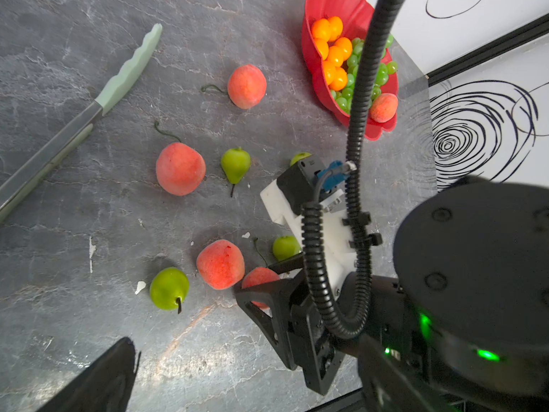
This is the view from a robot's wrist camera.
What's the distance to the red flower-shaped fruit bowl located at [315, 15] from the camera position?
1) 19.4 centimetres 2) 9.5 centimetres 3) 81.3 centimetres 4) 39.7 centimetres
4
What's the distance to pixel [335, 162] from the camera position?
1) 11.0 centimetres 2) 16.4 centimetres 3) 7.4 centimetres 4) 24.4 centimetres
2
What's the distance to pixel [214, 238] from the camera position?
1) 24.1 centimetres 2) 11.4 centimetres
1
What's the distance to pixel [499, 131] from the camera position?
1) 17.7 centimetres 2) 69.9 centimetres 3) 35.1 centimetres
2
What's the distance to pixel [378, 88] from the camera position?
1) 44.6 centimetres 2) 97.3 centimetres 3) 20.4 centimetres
1
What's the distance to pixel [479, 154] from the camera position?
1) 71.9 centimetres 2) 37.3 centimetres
1
